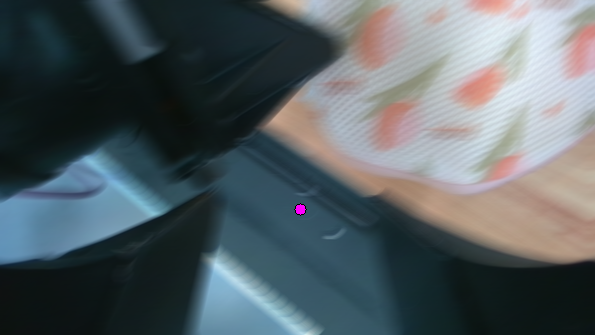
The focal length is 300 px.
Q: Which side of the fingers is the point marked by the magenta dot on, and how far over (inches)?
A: 0.3 right
